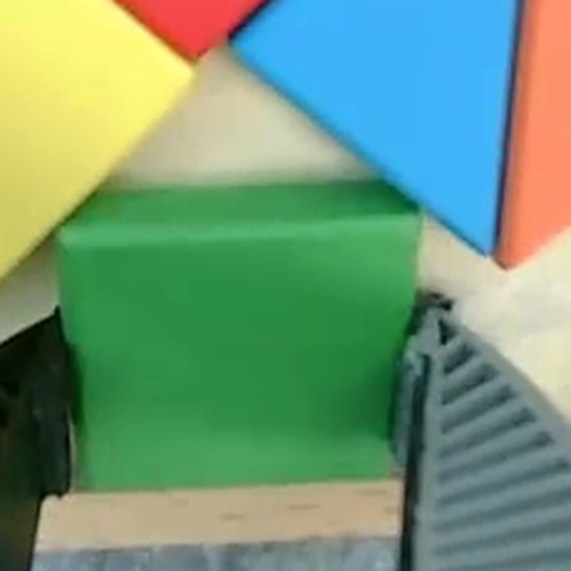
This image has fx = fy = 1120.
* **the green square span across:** 1.3 inches
